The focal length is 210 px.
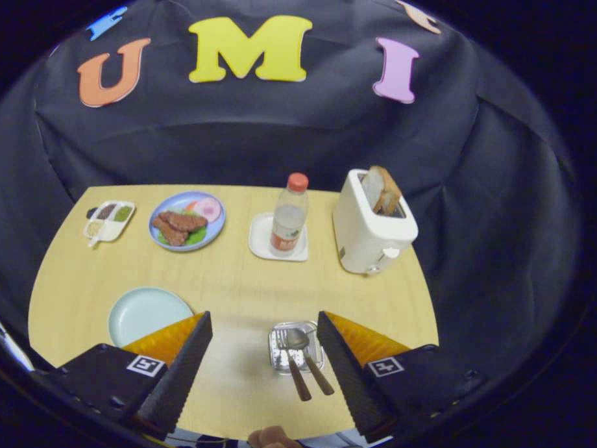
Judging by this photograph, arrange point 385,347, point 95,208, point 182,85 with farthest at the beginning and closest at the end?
point 95,208 → point 182,85 → point 385,347

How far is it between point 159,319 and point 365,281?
1.505 ft

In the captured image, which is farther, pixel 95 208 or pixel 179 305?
pixel 95 208

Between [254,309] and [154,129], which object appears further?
[154,129]

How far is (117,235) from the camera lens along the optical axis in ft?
1.300

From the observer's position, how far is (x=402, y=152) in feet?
2.220

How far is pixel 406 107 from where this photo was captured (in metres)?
0.525

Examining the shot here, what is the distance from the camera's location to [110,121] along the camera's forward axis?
40.3 cm

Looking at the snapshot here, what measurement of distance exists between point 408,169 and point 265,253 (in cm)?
68.6

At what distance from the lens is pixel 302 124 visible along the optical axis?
585 millimetres

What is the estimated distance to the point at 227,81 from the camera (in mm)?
435

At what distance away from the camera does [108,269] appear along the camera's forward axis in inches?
13.36

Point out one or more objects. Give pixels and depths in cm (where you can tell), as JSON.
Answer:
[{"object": "small sauce tray", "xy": [108, 221], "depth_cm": 41.4}, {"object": "bottle", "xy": [290, 217], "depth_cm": 35.9}, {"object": "table", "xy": [236, 295], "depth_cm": 38.6}, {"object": "wire cutlery holder", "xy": [295, 347]}, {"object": "white toaster", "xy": [371, 230], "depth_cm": 34.9}, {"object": "pale green plate", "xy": [147, 313], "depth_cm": 30.0}]

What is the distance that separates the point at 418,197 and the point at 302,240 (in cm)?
66.8

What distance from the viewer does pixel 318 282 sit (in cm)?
44.2

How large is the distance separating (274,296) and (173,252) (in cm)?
26.2

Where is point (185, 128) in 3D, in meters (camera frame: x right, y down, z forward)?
(-0.344, -0.355, 0.525)

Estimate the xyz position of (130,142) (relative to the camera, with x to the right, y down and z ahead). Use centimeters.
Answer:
(-57.0, -34.1, 49.9)
